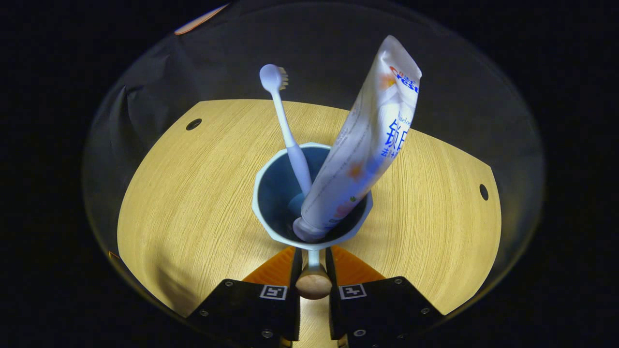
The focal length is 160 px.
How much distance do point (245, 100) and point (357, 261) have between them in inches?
18.14

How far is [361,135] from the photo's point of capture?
69mm

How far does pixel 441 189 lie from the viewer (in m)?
0.212

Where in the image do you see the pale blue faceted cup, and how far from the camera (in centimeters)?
(271, 226), 9.4 centimeters

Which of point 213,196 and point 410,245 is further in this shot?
point 213,196

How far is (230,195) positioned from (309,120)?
0.716ft

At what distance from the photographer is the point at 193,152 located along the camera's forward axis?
0.260 m

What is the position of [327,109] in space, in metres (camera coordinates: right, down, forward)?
(0.037, -0.175, 0.316)

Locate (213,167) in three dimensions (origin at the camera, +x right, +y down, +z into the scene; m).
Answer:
(-0.173, -0.021, 0.237)

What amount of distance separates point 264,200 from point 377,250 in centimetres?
16.4

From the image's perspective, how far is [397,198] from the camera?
20.8cm

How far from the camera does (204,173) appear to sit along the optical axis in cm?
23.1

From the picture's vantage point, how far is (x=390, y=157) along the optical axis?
66 mm

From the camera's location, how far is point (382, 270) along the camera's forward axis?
15.4 centimetres

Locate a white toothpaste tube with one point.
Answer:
(367, 140)

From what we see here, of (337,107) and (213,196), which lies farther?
(337,107)

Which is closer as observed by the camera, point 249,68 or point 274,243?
point 274,243

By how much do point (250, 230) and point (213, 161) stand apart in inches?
6.39

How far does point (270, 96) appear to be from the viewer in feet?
1.111

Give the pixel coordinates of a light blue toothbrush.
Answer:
(286, 125)
